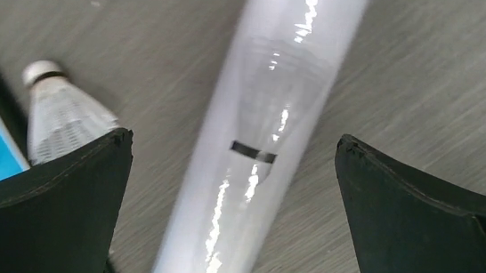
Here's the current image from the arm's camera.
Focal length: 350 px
- Which sideways error, left or right from the camera's view, does the gripper have when the shuttlecock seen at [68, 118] is the reference?
- Right.
- On which side should I place a label so it stays clear of the shuttlecock, left or right?
- Right.
